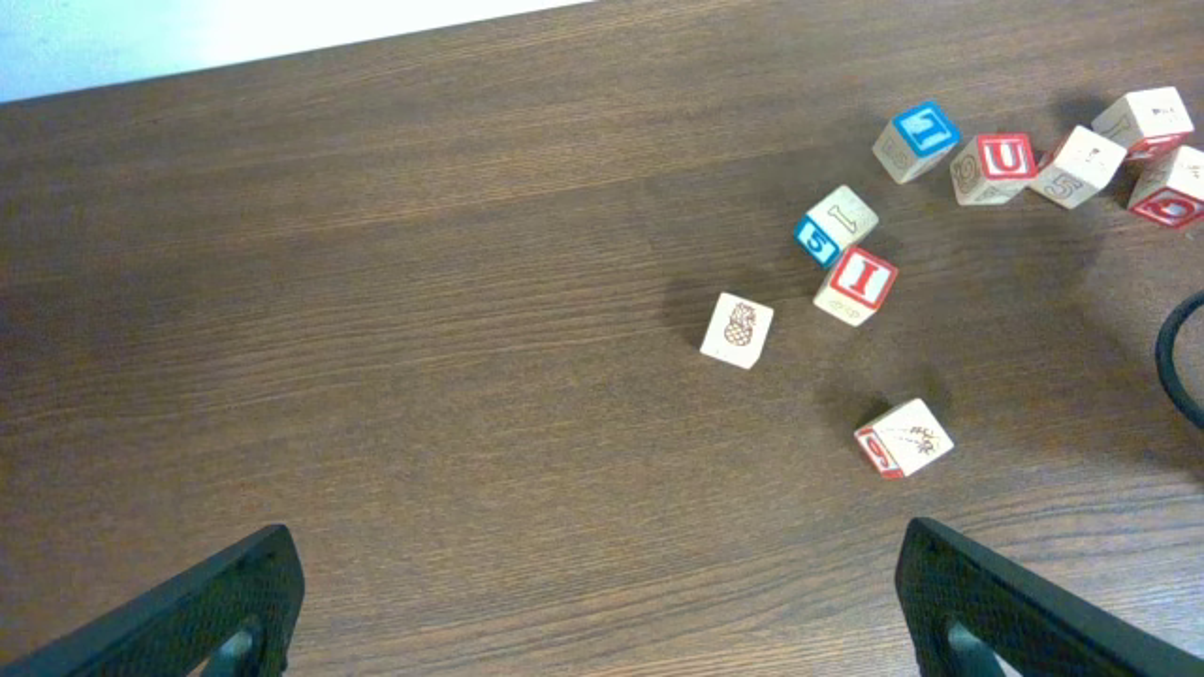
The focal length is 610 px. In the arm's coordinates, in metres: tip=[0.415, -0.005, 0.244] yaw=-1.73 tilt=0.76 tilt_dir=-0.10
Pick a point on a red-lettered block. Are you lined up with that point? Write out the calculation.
Red-lettered block: at (856, 284)
Spot straight below the gripper: (626, 539)
Gap right in the image ≈ 0.129 m
Gap up in the image ≈ 0.135 m
Image right, in the arm's axes = (cos(yaw), sin(yaw)) = (cos(-1.73), sin(-1.73)) = (-0.159, -0.987)
Image up, in the arm's axes = (-sin(yaw), cos(yaw)) = (0.987, -0.159)
Move = gap right * image right + gap up * image up = 0.129 * (-0.159, -0.987) + 0.135 * (0.987, -0.159) = (0.113, -0.149) m
Goal = tip + move = (0.415, -0.005) + (0.113, -0.149) = (0.528, -0.154) m
Length of the move = sqrt(0.113^2 + (-0.149)^2) = 0.187 m
Lined up (within 0.02 m)? 0.187 >= 0.02, so no
